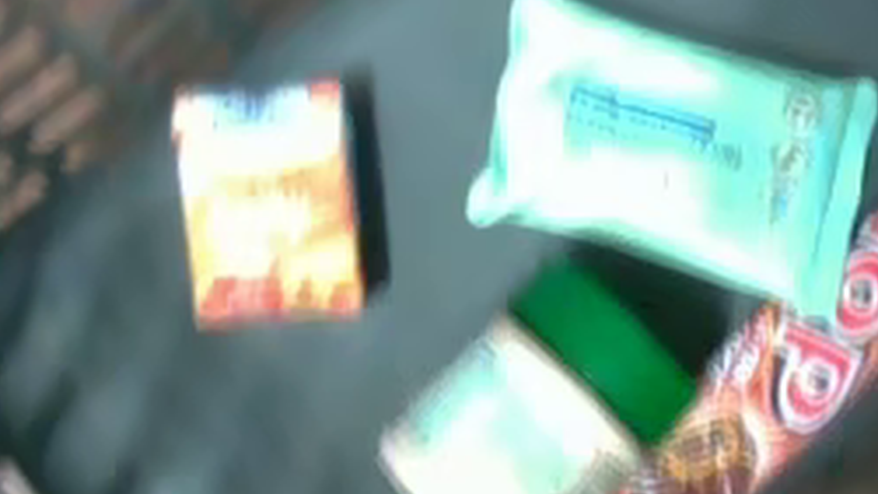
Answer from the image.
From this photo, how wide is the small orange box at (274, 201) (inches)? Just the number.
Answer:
2.7
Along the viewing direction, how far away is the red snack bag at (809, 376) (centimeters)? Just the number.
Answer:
38.4
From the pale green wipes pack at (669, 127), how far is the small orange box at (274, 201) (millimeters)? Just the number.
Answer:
131
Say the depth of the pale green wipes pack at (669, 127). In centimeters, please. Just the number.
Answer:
37.6
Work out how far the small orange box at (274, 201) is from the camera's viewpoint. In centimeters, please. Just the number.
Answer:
36.5
